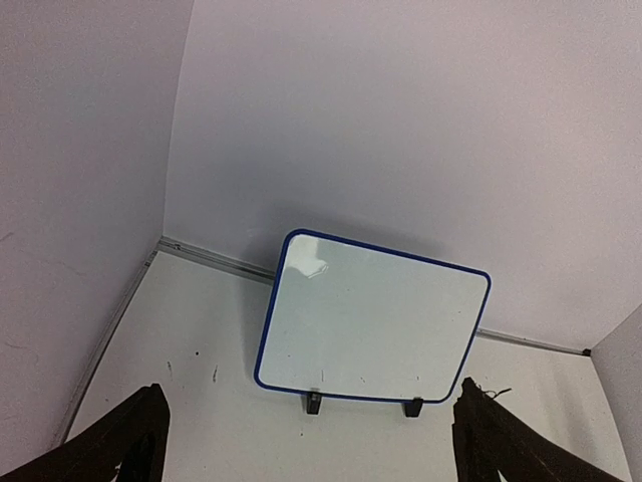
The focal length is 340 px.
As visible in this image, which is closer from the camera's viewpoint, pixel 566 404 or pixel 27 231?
pixel 27 231

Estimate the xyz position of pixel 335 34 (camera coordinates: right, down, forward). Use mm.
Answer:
(29, -248, 375)

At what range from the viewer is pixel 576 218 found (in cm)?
49.2

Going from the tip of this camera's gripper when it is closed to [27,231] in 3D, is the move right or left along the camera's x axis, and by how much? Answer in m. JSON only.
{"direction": "left", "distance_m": 0.232}

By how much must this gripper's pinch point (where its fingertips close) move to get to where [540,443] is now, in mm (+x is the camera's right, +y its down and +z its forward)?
(51, -4, -38)

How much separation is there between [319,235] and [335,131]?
0.157 m

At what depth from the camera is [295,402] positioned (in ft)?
1.409

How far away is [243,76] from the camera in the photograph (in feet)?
1.366

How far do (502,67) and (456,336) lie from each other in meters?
0.377

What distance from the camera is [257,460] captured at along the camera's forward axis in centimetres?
35.1

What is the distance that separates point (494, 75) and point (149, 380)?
1.986 ft

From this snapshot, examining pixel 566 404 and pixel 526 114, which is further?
pixel 566 404

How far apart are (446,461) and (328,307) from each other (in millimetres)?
311

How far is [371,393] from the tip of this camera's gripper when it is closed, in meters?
0.387

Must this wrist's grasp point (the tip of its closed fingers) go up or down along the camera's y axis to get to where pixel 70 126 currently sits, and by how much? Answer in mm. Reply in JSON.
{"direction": "up", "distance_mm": 144}

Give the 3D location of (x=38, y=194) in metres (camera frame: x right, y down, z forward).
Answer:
(-0.222, -0.033, 0.215)

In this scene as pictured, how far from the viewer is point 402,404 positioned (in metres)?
0.471

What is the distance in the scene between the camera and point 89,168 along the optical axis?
0.287 m

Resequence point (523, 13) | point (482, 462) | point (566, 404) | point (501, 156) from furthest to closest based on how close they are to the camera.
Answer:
point (566, 404) → point (501, 156) → point (523, 13) → point (482, 462)

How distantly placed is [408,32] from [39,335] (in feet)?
1.748

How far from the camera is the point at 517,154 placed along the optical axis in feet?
1.447

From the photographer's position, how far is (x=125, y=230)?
1.392 ft

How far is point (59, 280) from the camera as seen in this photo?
0.278m

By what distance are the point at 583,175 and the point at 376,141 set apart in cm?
36.6

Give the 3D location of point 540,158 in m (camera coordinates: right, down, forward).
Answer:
(0.351, -0.118, 0.438)

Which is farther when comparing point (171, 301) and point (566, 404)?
point (566, 404)

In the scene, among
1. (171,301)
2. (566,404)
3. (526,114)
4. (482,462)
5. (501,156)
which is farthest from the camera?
(566,404)
